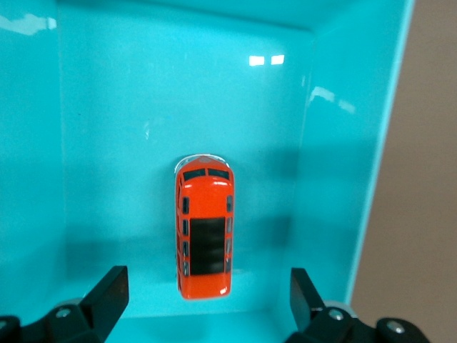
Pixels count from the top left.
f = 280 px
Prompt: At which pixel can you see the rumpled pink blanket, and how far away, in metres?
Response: This photo doesn't show any rumpled pink blanket.

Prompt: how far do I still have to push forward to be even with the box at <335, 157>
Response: 0.059 m.

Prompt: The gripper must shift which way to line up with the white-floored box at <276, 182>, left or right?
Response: I can't spot any white-floored box.

